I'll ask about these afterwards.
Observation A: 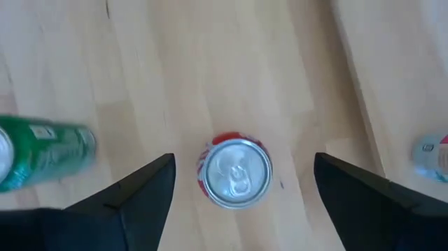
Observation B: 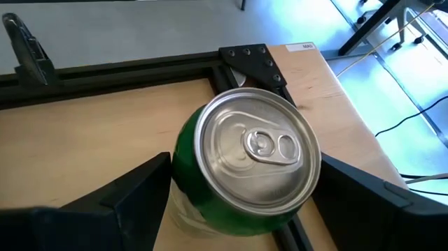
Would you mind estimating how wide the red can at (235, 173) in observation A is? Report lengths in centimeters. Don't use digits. six centimetres
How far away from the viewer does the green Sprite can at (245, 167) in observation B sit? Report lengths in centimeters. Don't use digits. nine centimetres
